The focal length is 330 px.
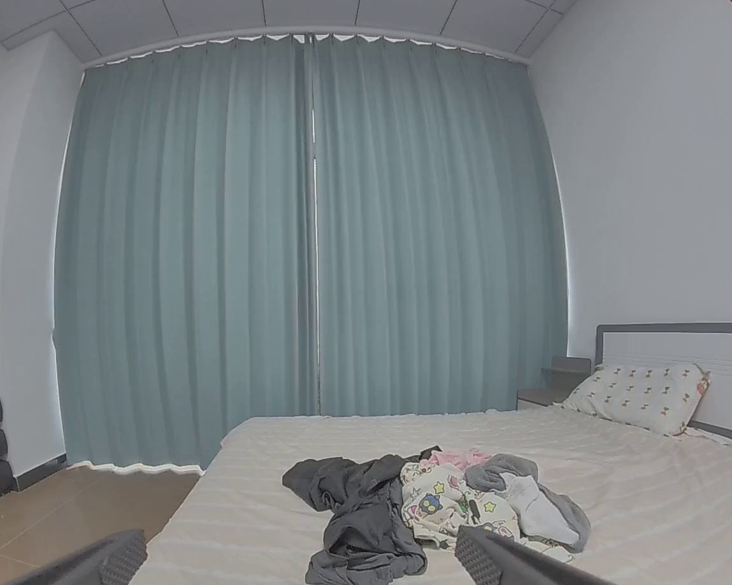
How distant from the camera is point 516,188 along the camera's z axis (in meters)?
2.152

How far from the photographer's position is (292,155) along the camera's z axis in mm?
1895

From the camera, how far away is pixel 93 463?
4.614 ft

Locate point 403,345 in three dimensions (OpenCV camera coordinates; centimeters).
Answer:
(21.2, 29.1, 184.2)

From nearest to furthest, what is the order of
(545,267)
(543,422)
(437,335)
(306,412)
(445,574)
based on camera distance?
(445,574) < (543,422) < (306,412) < (437,335) < (545,267)

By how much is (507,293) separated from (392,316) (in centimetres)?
75.6

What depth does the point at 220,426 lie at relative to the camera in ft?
5.221

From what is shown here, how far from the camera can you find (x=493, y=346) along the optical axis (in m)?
1.950

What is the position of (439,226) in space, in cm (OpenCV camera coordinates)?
(43.1, -39.3, 199.3)

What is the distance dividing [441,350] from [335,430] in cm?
88.9

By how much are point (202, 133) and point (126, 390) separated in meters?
1.632

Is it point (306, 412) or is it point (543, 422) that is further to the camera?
point (306, 412)

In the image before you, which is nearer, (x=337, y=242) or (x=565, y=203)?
(x=337, y=242)

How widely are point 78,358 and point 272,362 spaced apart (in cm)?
123.6

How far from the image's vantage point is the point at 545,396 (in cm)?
189.0

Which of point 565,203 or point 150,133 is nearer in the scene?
point 150,133

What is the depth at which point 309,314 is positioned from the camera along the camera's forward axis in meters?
1.773

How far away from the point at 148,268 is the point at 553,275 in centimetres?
252.2

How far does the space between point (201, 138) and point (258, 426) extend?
172.1 centimetres

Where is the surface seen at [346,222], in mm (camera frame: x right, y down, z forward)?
(-101, -396, 1891)

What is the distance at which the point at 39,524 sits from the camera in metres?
0.750

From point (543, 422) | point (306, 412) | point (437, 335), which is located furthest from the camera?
point (437, 335)

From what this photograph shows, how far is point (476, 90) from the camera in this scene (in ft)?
7.300
